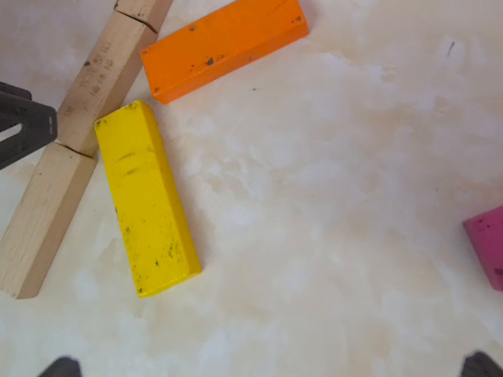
- If a robot asked for the rightmost of the orange block seen at 244,31 and the yellow block seen at 161,252 picked the orange block seen at 244,31, did it make a mistake?
(A) yes
(B) no
- (B) no
- If this photo were rotated a quarter turn counterclockwise, would the yellow block seen at 161,252 end up below or above the orange block seen at 244,31?
(A) below
(B) above
- (A) below
- Scrolling through this picture from its upper end, which of the yellow block seen at 161,252 or the orange block seen at 244,31 do you come across first?
(A) the orange block
(B) the yellow block
- (A) the orange block
